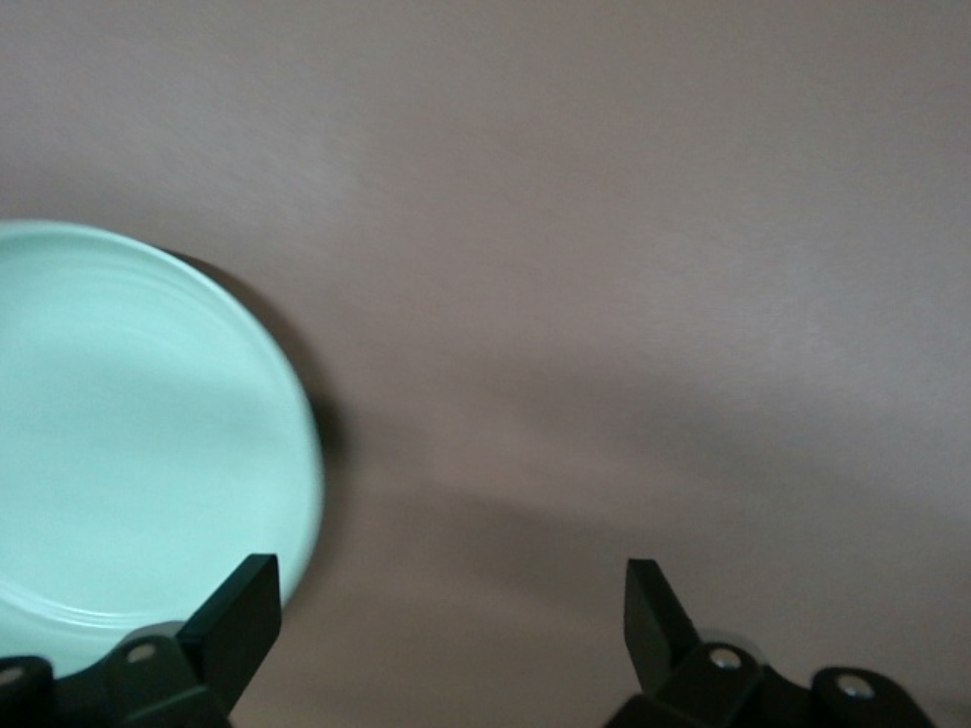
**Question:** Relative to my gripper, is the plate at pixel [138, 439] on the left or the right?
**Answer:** left

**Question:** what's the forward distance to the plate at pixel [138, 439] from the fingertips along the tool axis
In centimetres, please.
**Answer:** approximately 10 cm

